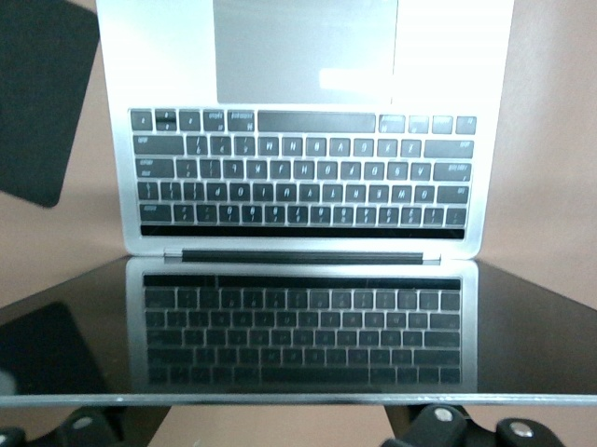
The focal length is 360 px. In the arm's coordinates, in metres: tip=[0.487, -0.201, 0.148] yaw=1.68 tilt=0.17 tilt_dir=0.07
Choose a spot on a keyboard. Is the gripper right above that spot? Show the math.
Keyboard: at (235, 172)
Where the gripper would land: (283, 322)
Gap right in the image ≈ -0.042 m
Gap up in the image ≈ 0.072 m
Image right, in the arm's axes = (cos(yaw), sin(yaw)) = (cos(1.68), sin(1.68)) = (-0.109, 0.994)
Image up, in the arm's axes = (-sin(yaw), cos(yaw)) = (-0.994, -0.109)
Move = gap right × image right + gap up × image up = -0.042 × (-0.109, 0.994) + 0.072 × (-0.994, -0.109) = (-0.067, -0.050) m
New position = tip + move = (0.487, -0.201) + (-0.067, -0.050) = (0.420, -0.251) m
Length of the move = √((-0.067)² + (-0.050)²) = 0.084 m
Lined up (within 0.02 m)? 0.084 ≥ 0.02, so no
